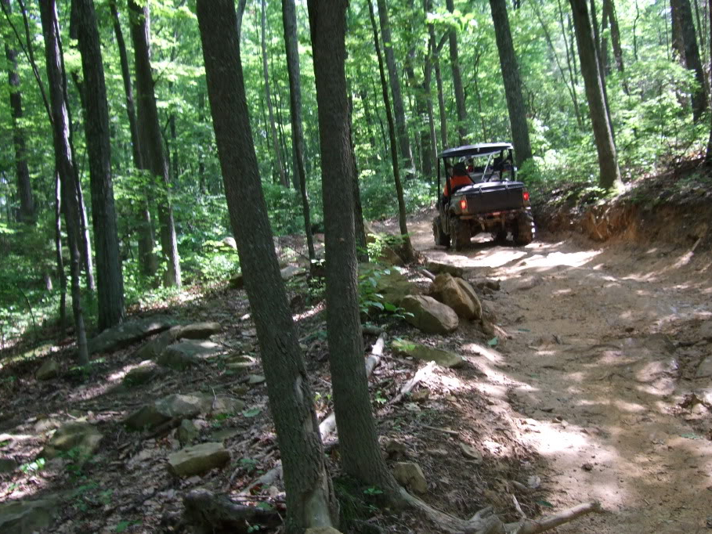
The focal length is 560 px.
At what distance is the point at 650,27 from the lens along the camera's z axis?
114ft

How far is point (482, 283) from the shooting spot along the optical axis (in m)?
9.43

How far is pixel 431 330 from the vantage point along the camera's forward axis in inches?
261

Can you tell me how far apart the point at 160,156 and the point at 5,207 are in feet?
60.3

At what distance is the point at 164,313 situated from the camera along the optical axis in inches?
422

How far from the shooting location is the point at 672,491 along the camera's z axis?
393 centimetres

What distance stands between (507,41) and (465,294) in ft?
40.5

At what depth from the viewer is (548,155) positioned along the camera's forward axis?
17128mm

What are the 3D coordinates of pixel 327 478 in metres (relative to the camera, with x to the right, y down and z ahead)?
(-0.16, 1.14, 3.03)

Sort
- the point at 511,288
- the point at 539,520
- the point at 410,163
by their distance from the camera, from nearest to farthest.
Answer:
the point at 539,520 < the point at 511,288 < the point at 410,163

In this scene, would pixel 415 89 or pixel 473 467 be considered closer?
pixel 473 467

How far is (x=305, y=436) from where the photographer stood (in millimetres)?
2952

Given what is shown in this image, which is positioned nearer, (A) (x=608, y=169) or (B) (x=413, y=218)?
(A) (x=608, y=169)

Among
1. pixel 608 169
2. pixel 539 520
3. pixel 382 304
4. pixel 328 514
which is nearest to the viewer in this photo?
pixel 328 514

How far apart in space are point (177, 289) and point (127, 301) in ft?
3.62

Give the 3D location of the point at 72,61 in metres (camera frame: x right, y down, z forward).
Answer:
(-6.13, -4.45, 12.27)

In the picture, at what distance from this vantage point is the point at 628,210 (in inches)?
426

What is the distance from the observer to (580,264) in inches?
413

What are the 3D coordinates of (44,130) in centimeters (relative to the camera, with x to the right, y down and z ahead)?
(-727, -319, 1325)

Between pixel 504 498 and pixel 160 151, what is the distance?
11114mm

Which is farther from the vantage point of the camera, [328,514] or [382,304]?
[382,304]

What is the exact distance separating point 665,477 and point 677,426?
82 centimetres

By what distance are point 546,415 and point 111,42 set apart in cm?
1751
